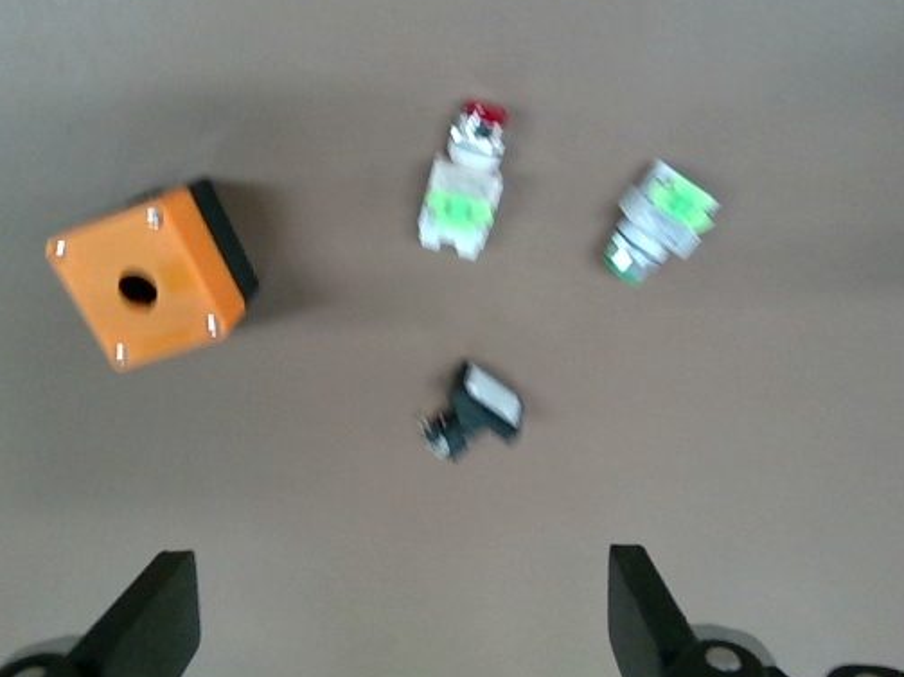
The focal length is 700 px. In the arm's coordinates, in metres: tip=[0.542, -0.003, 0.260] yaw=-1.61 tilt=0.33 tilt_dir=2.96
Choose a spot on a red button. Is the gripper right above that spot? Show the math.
Red button: at (462, 185)
Spot straight below the gripper: (453, 231)
Offset right in the picture ~ 0.006 m
Offset up in the picture ~ 0.027 m
Picture right, in the arm's axes = (cos(yaw), sin(yaw)) = (cos(-1.61), sin(-1.61)) = (-0.039, -0.999)
Picture up, in the arm's axes = (-sin(yaw), cos(yaw)) = (0.999, -0.039)
Move = offset right * picture right + offset up * picture up = 0.006 * (-0.039, -0.999) + 0.027 * (0.999, -0.039) = (0.027, -0.007) m
Target = tip + move = (0.542, -0.003) + (0.027, -0.007) = (0.569, -0.010) m
Distance to move = sqrt(0.027**2 + (-0.007)**2) = 0.028 m
Lined up (within 0.02 m)? 0.028 >= 0.02, so no
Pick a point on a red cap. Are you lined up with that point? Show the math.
Red cap: at (486, 114)
Spot straight below the gripper: (453, 231)
Offset right in the picture ~ 0.019 m
Offset up in the picture ~ 0.064 m
Picture right, in the arm's axes = (cos(yaw), sin(yaw)) = (cos(-1.61), sin(-1.61)) = (-0.039, -0.999)
Picture up, in the arm's axes = (-sin(yaw), cos(yaw)) = (0.999, -0.039)
Move = offset right * picture right + offset up * picture up = 0.019 * (-0.039, -0.999) + 0.064 * (0.999, -0.039) = (0.063, -0.021) m
Target = tip + move = (0.542, -0.003) + (0.063, -0.021) = (0.605, -0.024) m
Distance to move = sqrt(0.063**2 + (-0.021)**2) = 0.066 m
Lined up (within 0.02 m)? 0.066 >= 0.02, so no
